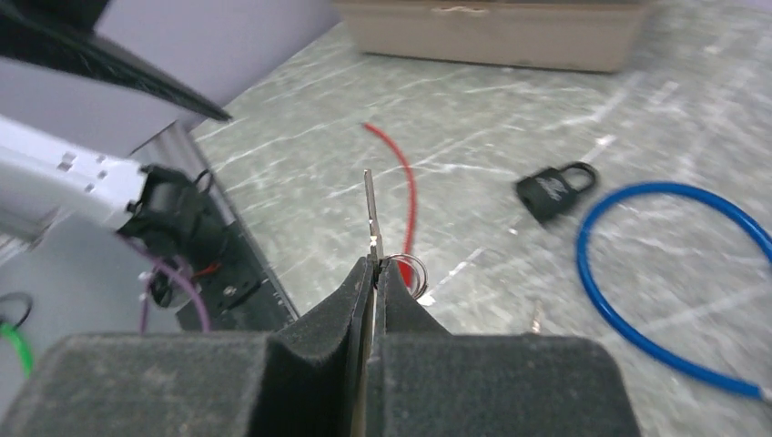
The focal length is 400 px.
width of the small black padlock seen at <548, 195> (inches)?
2.1
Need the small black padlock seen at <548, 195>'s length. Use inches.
3.6
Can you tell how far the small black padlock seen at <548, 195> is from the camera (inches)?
17.2
